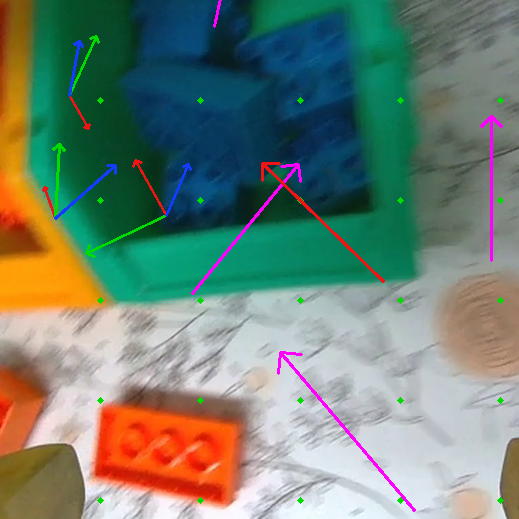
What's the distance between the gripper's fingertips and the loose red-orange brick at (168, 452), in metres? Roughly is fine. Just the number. 0.14
